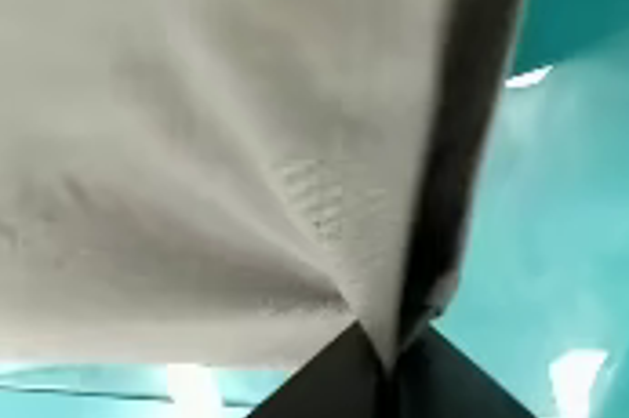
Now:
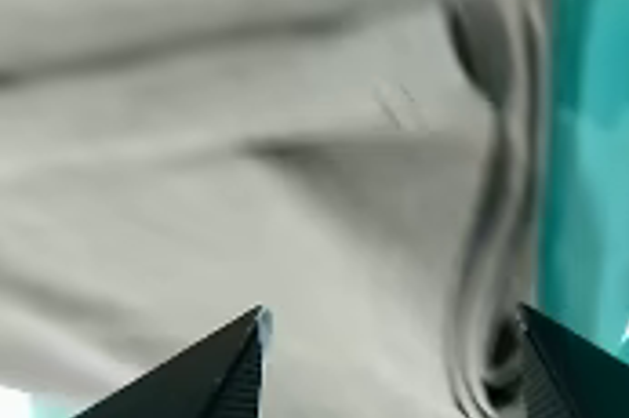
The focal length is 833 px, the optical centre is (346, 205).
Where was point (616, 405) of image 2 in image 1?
on the gripper
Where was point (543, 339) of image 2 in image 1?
on the gripper
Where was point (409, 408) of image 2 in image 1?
out of view
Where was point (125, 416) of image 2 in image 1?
on the gripper
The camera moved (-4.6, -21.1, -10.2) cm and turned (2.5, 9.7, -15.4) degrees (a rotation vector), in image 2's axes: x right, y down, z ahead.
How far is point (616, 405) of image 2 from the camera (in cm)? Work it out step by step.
Same point in image 1: it moves with the camera, so can't triangulate
Depth by eye: about 12.6 cm
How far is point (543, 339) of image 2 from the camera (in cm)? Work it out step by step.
Same point in image 1: it moves with the camera, so can't triangulate
Depth by eye: about 15.9 cm
